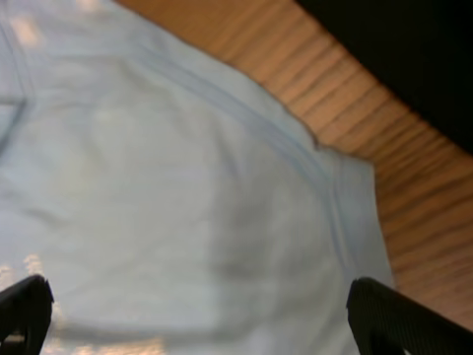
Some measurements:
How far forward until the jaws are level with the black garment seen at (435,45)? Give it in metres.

The black garment seen at (435,45) lies ahead of the gripper tips, along the gripper axis, by 0.084 meters.

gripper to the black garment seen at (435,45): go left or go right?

In this image, the black garment seen at (435,45) sits on the gripper's right.

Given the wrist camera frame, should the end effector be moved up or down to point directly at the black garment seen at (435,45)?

Going by the hand-eye camera, the hand must shift toward the black garment seen at (435,45) up.

